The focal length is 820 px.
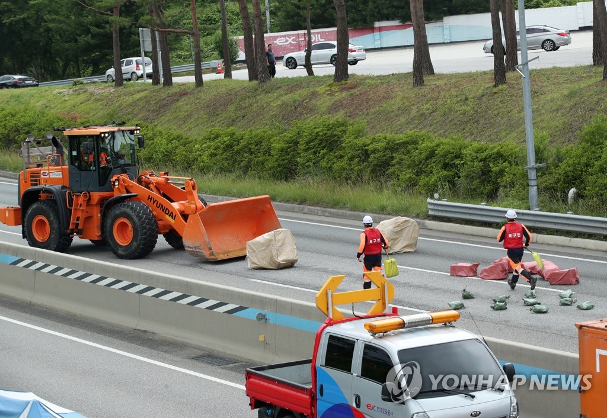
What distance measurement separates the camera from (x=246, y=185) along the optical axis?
100 feet

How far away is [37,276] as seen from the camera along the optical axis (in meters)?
16.5

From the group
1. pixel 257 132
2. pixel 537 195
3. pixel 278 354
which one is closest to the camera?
pixel 278 354

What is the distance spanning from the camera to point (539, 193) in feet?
77.0

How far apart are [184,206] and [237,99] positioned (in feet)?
73.4

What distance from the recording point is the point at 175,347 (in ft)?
44.1

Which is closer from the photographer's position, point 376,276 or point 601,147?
point 376,276

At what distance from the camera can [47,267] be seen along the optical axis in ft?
53.4

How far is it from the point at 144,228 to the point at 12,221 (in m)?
4.77

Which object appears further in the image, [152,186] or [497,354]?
[152,186]

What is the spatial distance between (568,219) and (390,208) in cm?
610

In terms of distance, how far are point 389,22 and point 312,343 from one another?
61728 millimetres

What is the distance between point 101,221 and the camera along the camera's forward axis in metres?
19.5

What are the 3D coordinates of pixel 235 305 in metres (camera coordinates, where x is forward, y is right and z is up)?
(12.75, -1.07, -1.51)

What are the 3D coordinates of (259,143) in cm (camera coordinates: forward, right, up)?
(3291, -175, 263)

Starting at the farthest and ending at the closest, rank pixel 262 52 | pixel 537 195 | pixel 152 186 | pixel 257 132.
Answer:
1. pixel 262 52
2. pixel 257 132
3. pixel 537 195
4. pixel 152 186

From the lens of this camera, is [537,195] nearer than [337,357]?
No

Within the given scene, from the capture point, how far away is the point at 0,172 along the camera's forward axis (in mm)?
37781

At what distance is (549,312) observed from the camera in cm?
1404

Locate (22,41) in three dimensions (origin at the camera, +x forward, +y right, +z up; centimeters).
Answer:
(7594, -2611, 1560)

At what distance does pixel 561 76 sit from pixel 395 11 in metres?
40.8

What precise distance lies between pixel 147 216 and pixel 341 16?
1935 cm

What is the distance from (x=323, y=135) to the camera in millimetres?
30953
